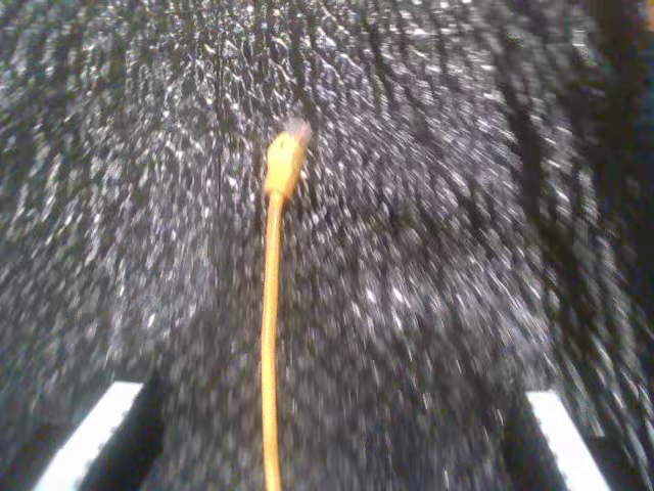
**The surface at <51, 96> is how far from the surface at <562, 158> in metres?**
0.232

**What is the distance between the camera and the surface at <517, 303> in metres?**
0.281

**From this vantage point, how far off is the surface at <182, 329> in metres?**
0.268

